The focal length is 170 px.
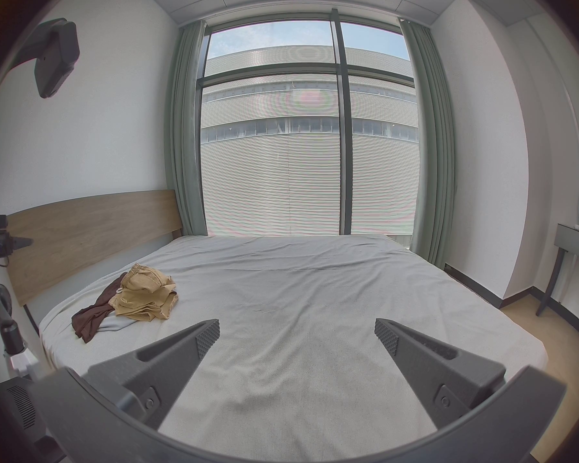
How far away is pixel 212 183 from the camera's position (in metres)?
1.569

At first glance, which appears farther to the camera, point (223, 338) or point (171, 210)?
point (171, 210)

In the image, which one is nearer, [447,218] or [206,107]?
[447,218]

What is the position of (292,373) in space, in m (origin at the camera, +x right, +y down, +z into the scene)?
(0.003, 0.321, 0.305)

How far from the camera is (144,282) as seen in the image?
0.479 m

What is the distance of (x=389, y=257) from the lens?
2.983 feet

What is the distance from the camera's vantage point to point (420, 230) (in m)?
1.305

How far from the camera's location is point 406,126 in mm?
1238

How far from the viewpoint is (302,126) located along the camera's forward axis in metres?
1.421

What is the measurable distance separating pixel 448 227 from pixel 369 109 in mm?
1368

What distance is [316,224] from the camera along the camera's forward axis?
1615 mm

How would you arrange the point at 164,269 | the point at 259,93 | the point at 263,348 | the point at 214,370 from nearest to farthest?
the point at 214,370, the point at 263,348, the point at 164,269, the point at 259,93

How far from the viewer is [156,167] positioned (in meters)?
1.270

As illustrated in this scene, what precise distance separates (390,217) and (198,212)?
1.838m

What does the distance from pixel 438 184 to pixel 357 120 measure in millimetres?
959

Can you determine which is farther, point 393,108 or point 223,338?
point 393,108

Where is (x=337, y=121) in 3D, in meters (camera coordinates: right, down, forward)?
(0.443, -1.047, 1.393)

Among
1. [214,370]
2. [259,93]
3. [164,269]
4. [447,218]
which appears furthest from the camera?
[259,93]

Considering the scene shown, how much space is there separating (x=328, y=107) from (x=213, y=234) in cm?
171.8

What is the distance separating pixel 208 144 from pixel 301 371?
1.886 metres

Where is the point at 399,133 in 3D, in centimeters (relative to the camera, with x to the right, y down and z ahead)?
(102.6, -94.2, 126.4)

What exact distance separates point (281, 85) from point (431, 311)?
2022 mm

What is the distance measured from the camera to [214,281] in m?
0.725
